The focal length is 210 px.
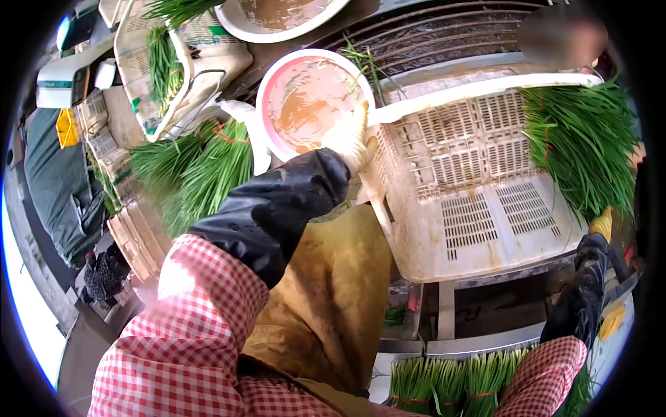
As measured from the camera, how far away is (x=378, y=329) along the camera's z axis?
1.251 feet

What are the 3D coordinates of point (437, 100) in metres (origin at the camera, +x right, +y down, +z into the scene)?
(0.176, -0.177, 0.273)

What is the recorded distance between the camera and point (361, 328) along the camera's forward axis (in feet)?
1.156

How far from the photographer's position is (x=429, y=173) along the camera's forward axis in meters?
0.703

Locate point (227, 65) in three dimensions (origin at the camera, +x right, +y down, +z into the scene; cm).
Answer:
(-33.3, -48.4, 53.1)

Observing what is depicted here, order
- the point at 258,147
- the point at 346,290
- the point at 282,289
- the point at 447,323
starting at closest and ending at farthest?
1. the point at 346,290
2. the point at 282,289
3. the point at 447,323
4. the point at 258,147

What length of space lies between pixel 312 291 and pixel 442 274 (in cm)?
37.5

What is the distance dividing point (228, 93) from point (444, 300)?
46.61 inches

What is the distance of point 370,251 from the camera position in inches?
16.67

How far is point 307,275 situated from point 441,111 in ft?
2.025

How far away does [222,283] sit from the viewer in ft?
0.556

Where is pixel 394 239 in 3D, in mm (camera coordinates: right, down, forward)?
(162, 68, 493)

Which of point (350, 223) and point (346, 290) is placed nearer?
point (346, 290)

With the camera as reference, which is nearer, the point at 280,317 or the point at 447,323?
the point at 280,317

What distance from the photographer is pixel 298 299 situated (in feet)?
1.308

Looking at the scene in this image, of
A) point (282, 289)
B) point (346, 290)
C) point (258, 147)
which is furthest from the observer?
point (258, 147)

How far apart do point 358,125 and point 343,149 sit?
0.051 metres

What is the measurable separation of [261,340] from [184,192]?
76.1 cm

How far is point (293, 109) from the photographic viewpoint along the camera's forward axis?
2.100 ft

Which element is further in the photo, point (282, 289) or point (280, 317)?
point (282, 289)

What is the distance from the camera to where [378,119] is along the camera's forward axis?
33.3 centimetres

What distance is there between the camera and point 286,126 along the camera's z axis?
68.6 centimetres

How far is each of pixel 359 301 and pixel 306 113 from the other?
0.567 metres
